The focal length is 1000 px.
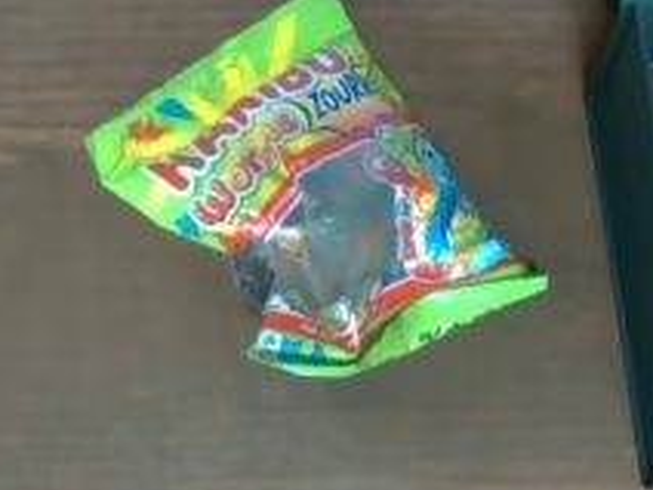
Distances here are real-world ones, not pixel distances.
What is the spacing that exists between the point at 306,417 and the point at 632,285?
5.83 inches

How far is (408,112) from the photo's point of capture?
0.459 m

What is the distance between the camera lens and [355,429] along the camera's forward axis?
1.391ft

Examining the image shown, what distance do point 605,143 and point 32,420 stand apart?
0.280 meters

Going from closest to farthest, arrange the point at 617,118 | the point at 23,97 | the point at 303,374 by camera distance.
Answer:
the point at 303,374
the point at 617,118
the point at 23,97

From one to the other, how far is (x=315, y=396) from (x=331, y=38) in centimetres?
16.3

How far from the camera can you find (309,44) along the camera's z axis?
463mm

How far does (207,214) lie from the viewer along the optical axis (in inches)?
16.37

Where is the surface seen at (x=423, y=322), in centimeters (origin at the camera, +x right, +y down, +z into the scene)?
(4.1, 3.3, 42.4)

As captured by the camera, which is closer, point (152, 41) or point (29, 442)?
point (29, 442)

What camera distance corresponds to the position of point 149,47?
49.3 centimetres

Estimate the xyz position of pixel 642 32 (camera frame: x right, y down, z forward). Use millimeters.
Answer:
(121, -80, 394)

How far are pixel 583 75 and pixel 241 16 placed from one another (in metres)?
0.164

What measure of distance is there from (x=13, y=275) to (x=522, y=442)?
23.9 centimetres

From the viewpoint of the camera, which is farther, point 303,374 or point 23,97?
point 23,97

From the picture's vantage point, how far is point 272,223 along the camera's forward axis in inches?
16.27

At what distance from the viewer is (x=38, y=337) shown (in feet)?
1.465

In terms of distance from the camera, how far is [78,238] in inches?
18.18

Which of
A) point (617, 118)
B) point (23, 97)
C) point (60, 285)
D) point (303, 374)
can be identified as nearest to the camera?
point (303, 374)

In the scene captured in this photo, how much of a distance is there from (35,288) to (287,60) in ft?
0.503

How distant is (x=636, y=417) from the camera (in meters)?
0.417

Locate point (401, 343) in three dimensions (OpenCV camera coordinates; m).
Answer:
(0.032, 0.042, 0.422)

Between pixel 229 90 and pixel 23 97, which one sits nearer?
pixel 229 90
